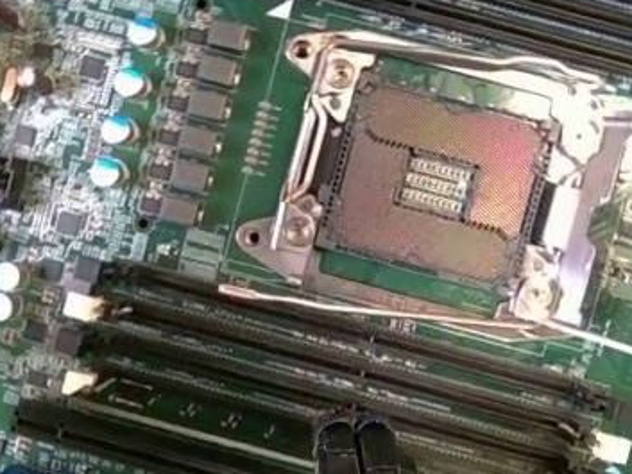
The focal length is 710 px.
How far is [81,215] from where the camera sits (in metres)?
0.206

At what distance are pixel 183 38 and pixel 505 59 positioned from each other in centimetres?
9.3

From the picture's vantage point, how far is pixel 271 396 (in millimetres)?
204

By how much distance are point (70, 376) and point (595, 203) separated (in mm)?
149

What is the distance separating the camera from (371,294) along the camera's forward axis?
204 millimetres

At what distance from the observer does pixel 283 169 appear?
205 millimetres

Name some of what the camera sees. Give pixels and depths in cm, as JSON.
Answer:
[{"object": "empty processor socket", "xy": [432, 181], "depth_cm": 20.4}]

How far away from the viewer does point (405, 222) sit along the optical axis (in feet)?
0.665

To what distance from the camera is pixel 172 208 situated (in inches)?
7.81

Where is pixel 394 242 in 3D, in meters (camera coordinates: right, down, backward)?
(0.022, 0.002, -0.203)

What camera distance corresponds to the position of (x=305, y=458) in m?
0.197

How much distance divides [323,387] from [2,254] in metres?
0.102

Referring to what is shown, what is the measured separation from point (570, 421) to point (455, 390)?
32mm

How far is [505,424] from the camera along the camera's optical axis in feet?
0.663

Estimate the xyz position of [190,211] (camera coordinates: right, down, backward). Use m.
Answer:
(-0.035, -0.007, -0.198)
